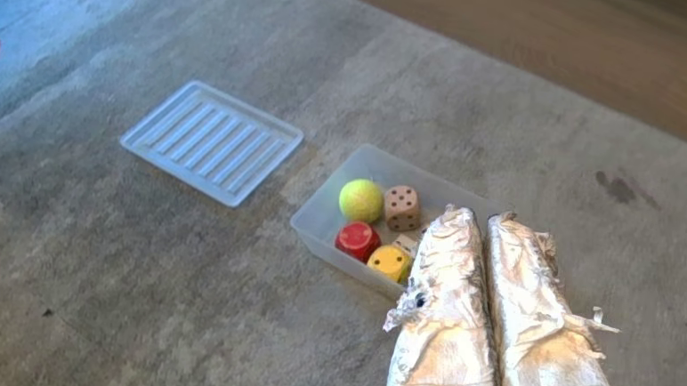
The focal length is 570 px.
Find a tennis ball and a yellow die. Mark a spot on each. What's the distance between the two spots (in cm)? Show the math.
Tennis ball: at (360, 195), depth ~ 82.1 cm
Yellow die: at (388, 260), depth ~ 77.2 cm
Gap across the image ~ 10.3 cm
Depth gap = 82.1 - 77.2 = 4.9 cm
Straight-line distance = sqrt(gap across the image**2 + depth gap**2) = sqrt(10.3**2 + 4.9**2) = 11.4 cm
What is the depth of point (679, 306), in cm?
78.2
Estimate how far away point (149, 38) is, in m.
1.134
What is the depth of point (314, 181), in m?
0.921
